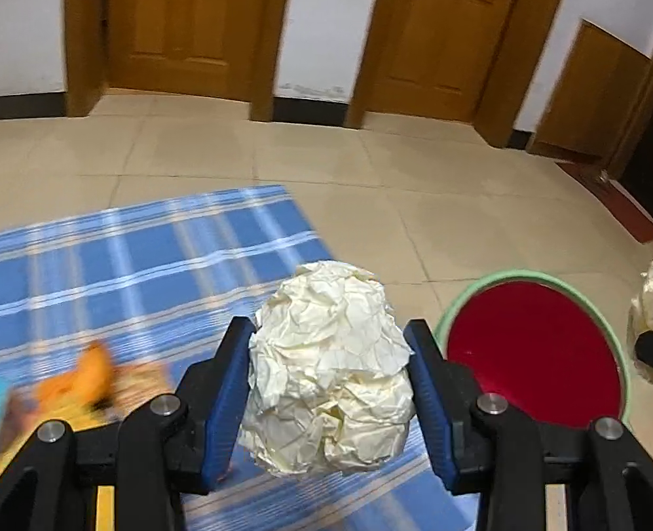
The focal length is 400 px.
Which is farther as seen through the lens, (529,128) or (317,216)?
(529,128)

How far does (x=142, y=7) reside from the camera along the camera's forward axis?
1.482 meters

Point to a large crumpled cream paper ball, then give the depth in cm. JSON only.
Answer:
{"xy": [331, 368], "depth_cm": 9.0}

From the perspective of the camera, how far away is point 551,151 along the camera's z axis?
2181 millimetres

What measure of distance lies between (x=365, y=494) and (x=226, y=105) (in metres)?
1.889

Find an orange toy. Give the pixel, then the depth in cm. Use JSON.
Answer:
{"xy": [89, 373], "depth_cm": 20.8}

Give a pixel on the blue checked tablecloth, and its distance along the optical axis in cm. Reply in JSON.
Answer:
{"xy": [75, 263], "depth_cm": 31.7}

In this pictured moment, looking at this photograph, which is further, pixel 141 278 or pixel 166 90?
pixel 166 90

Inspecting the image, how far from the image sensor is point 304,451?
0.092 m

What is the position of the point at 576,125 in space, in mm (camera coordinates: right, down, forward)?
(1567, -835, 2054)

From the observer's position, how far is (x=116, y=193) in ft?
4.010

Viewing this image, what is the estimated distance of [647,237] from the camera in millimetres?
1767

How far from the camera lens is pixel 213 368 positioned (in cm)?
8.9

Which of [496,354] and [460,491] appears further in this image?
[496,354]

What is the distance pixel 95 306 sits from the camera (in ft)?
0.958

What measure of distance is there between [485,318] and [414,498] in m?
0.282

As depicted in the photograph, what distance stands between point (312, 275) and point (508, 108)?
2.271m

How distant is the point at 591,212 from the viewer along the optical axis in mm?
1802

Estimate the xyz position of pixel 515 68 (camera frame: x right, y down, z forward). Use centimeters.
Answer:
(103.1, -104.8, 182.8)

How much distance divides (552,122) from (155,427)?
8.371 ft
